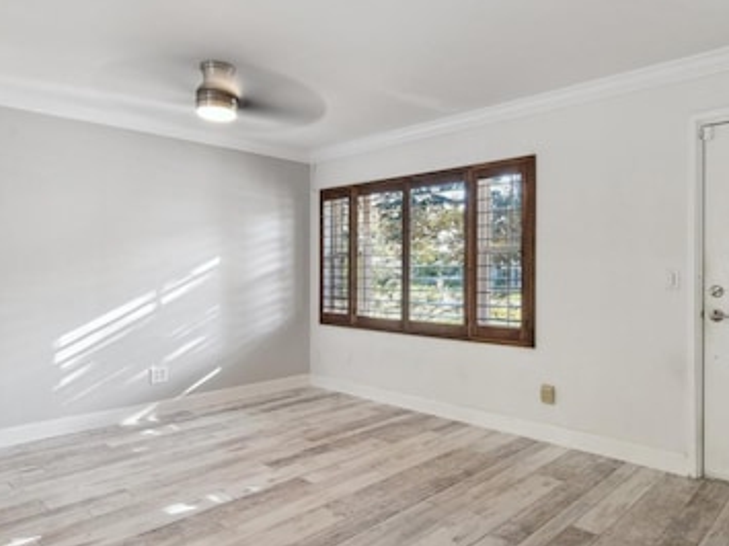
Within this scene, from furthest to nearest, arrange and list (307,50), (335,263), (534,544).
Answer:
(335,263)
(307,50)
(534,544)

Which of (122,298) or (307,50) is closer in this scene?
(307,50)

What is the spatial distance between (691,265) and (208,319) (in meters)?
3.90

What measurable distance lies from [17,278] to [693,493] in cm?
467

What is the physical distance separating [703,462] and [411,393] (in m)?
2.32

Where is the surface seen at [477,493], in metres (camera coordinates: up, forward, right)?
(-1.26, 3.03, 0.64)

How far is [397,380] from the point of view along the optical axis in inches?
198

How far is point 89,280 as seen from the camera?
4299mm

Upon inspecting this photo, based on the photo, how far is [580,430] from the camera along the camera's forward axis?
376cm

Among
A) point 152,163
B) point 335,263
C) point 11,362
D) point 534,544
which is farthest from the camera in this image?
point 335,263

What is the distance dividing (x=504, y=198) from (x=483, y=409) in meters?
1.72

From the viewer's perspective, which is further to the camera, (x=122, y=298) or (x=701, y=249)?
(x=122, y=298)

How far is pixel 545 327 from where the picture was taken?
399cm

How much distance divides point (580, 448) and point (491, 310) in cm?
120

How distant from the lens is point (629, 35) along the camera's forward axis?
9.76ft

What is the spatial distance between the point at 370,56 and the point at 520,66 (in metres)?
0.97

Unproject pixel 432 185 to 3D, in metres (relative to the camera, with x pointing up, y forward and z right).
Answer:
(0.77, 4.77, 0.60)

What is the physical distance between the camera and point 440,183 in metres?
4.71

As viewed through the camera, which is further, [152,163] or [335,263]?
[335,263]

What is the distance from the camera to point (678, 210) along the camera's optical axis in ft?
11.0

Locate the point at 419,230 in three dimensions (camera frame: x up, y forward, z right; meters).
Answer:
(0.38, 4.88, 0.51)

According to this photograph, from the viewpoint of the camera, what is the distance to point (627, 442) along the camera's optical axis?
3.53 meters

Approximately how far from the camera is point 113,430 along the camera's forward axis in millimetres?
4258
